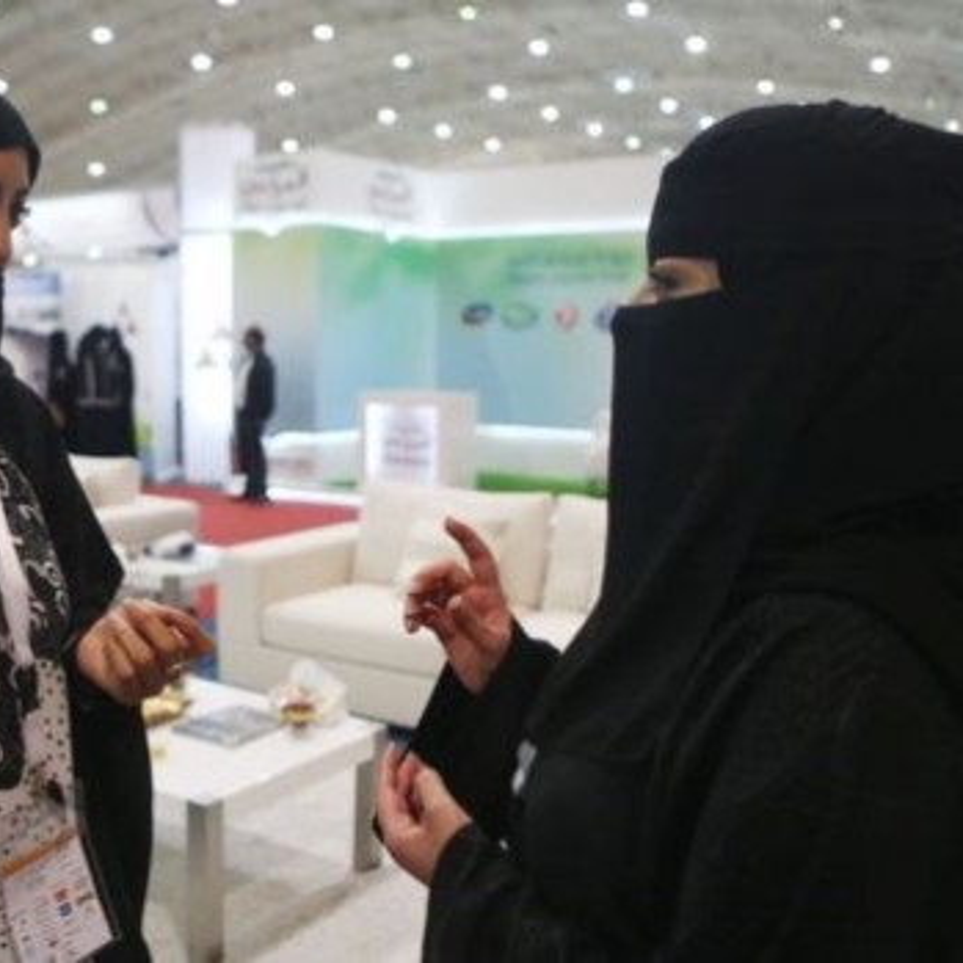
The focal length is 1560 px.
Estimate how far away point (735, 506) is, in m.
1.33
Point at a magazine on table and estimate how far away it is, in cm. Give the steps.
Position in the image: (227, 724)
Endpoints: (172, 727), (277, 721)
Size in pixels = √((277 − 172)² + (727 − 721)²) = 105 px
Actual size ≈ 23.0 cm
Distance from the camera = focal length × actual size / size in pixels = 1560 × 23.0 / 105 = 341.7 cm
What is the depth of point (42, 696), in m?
1.64
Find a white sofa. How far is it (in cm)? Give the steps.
Position in the image: (368, 597)
Endpoints: (219, 633), (602, 536)
Size in pixels = √((602 − 219)² + (633 − 536)²) = 395 px
Actual size ≈ 112.7 cm
Distance from the camera = focal length × actual size / size in pixels = 1560 × 112.7 / 395 = 445.1 cm
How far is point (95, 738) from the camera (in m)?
1.74
